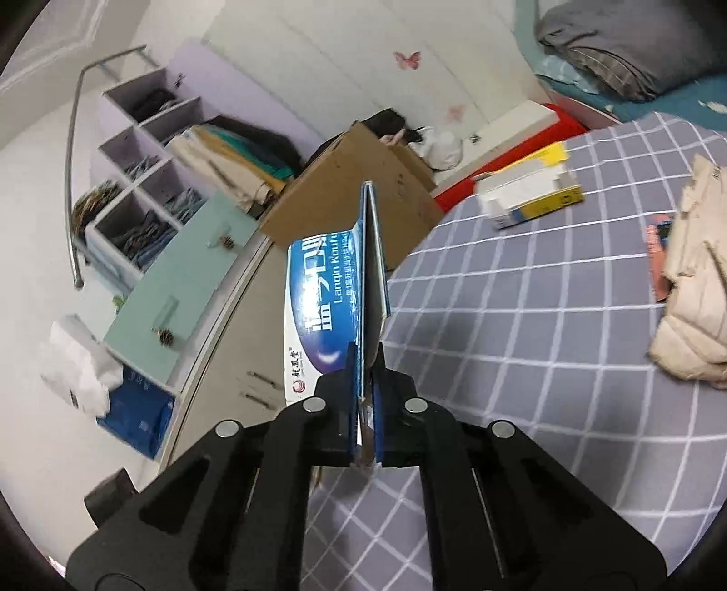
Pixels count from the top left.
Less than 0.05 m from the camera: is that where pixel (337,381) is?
No

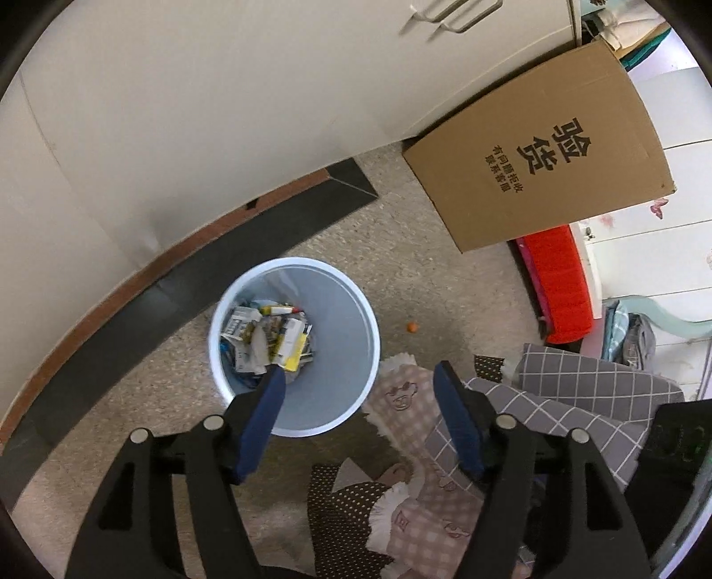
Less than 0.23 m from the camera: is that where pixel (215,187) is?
No

